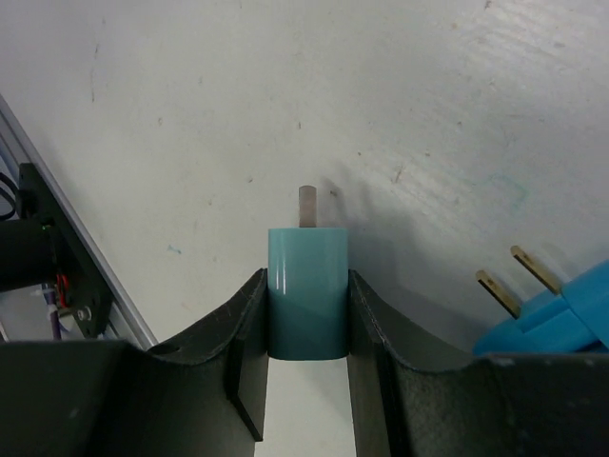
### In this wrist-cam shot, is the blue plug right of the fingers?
Yes.

